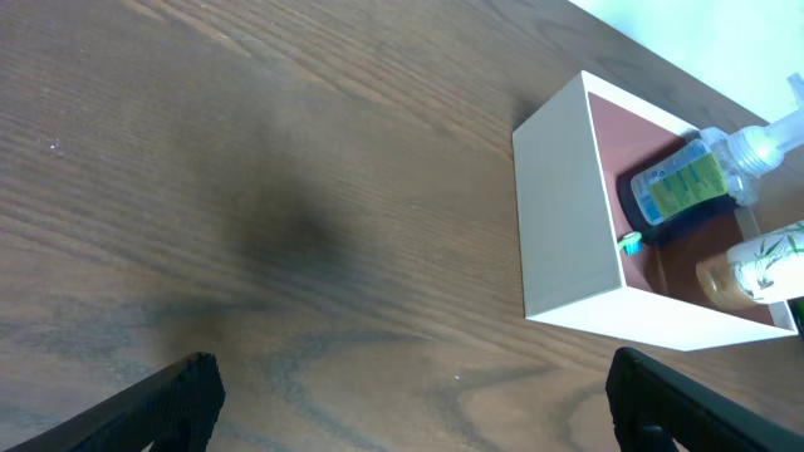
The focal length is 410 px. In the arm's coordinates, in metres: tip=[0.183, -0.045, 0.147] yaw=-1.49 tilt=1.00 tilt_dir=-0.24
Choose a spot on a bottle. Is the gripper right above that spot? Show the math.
Bottle: at (691, 187)
Where the gripper would land: (274, 404)
Gap right in the image ≈ 0.324 m
Gap up in the image ≈ 0.185 m
Image right, in the arm's axes = (cos(yaw), sin(yaw)) = (cos(-1.49), sin(-1.49)) = (0.081, -0.997)
Image up, in the arm's axes = (-sin(yaw), cos(yaw)) = (0.997, 0.081)
Move = gap right × image right + gap up × image up = 0.324 × (0.081, -0.997) + 0.185 × (0.997, 0.081) = (0.211, -0.308) m
New position = tip + move = (0.183, -0.045) + (0.211, -0.308) = (0.394, -0.353) m
Length of the move = √(0.211² + (-0.308)²) = 0.373 m
Lined up (within 0.02 m)? 0.373 ≥ 0.02, so no
